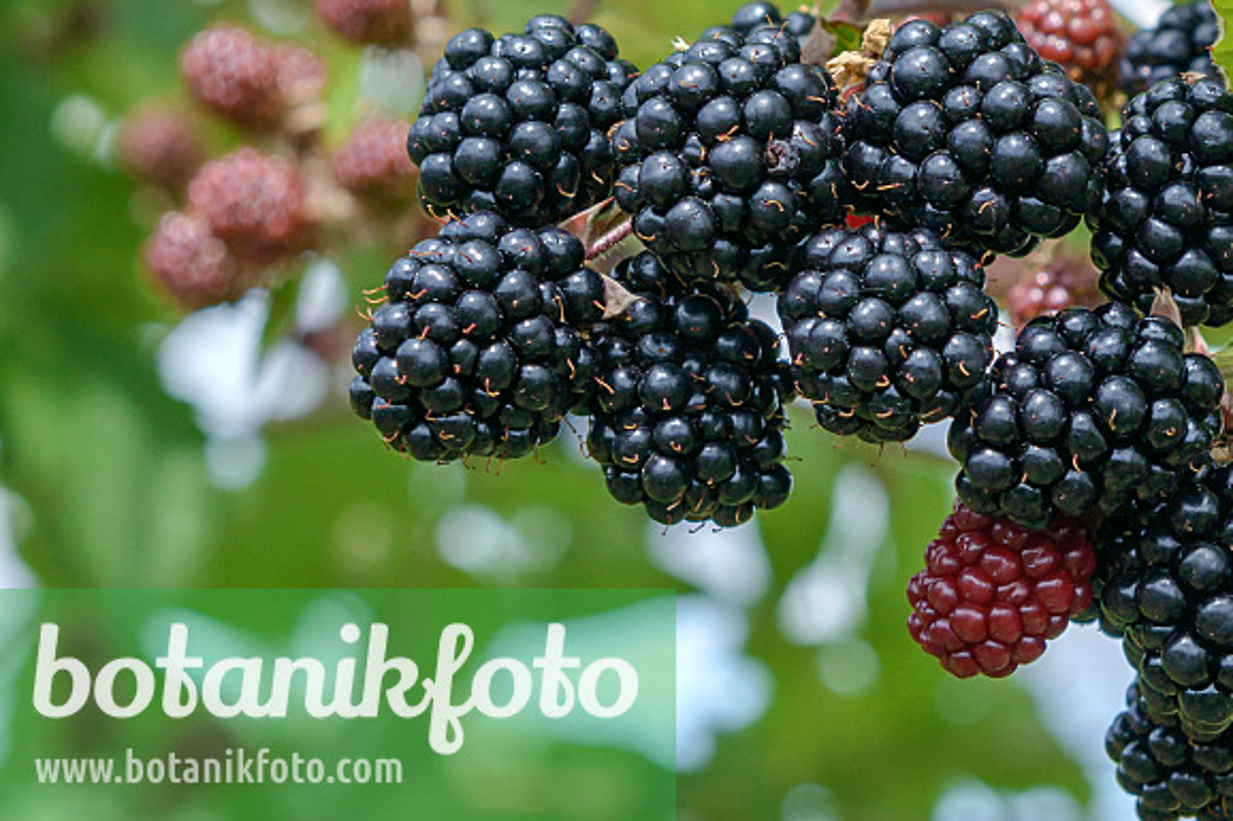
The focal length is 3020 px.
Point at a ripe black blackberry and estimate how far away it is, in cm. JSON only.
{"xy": [730, 152], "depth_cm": 22.6}
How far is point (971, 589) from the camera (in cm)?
23.4
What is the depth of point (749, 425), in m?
0.234
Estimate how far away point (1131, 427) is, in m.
0.223
